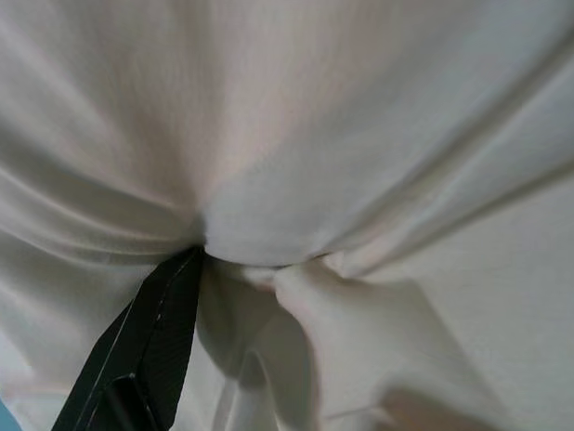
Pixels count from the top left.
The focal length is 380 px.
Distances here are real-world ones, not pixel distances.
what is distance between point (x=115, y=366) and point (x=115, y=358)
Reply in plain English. The distance is about 4 mm.
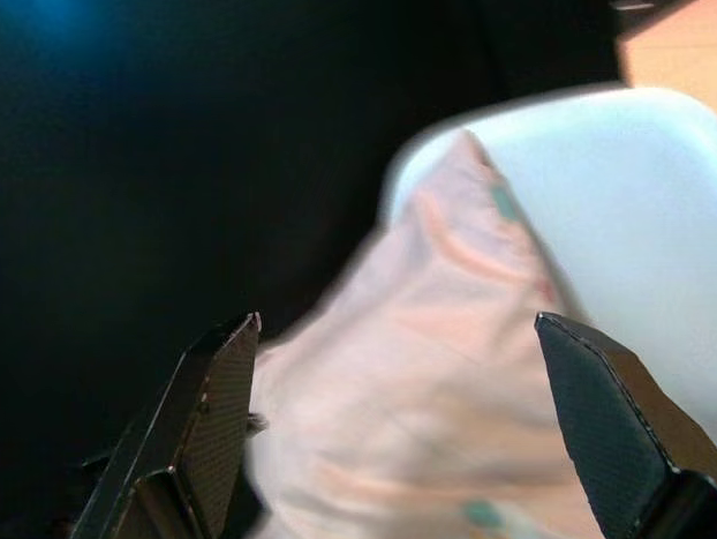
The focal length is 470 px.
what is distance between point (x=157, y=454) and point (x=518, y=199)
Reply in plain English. The distance is about 388 mm.
